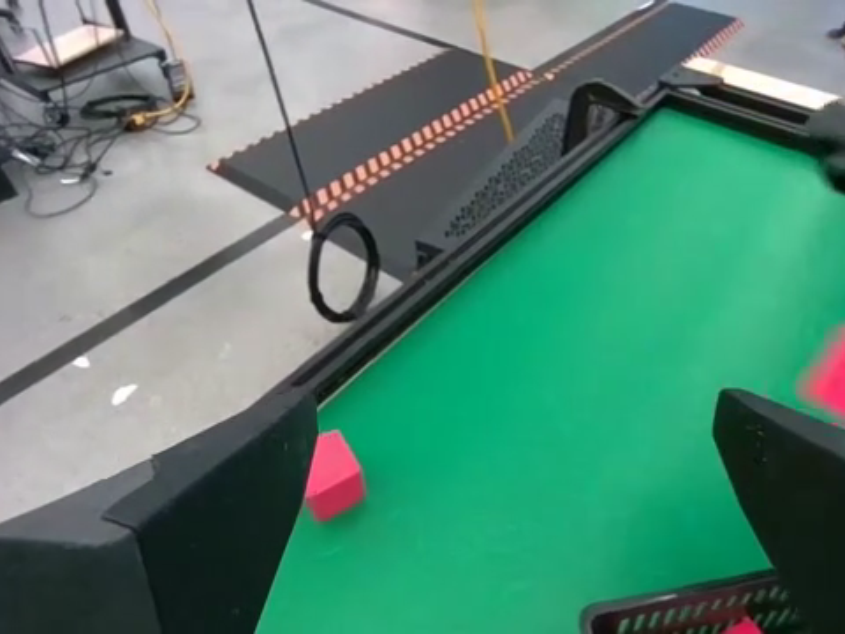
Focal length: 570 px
The arm brings its fingertips to the red block located at (335, 486) by translating the gripper 7.7 centimetres to the left, 12.5 centimetres down and 15.2 centimetres forward.
